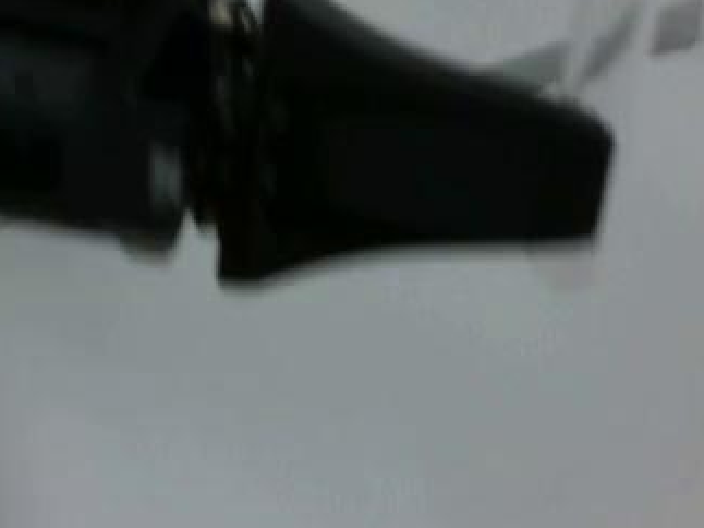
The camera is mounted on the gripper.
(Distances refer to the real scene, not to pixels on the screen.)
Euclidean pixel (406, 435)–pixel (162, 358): 12.3 cm
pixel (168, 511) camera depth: 54.5 cm
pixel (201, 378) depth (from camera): 60.4 cm
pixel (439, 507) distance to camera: 54.4 cm
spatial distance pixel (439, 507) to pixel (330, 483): 4.6 cm
